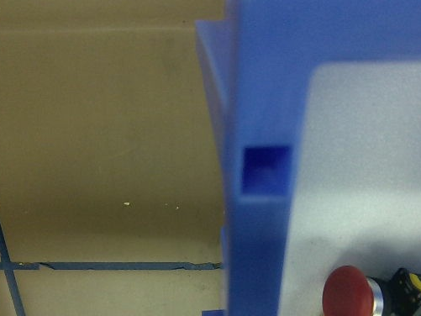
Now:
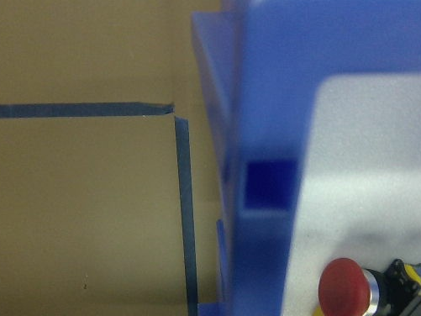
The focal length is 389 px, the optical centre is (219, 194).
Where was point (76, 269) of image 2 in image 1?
out of view
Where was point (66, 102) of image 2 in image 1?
out of view
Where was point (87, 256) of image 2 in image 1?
out of view
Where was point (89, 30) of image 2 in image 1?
out of view
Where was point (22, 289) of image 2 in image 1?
out of view
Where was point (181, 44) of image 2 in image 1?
out of view
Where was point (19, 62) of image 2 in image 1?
out of view
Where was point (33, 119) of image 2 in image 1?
out of view
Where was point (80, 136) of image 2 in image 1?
out of view
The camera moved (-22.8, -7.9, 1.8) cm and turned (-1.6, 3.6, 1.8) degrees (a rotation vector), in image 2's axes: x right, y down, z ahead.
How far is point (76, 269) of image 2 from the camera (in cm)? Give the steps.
Same point in image 1: out of view, so can't triangulate
Estimated depth ≈ 33.9 cm
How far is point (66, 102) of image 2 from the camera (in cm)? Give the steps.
Same point in image 1: out of view, so can't triangulate
Estimated depth ≈ 27.8 cm
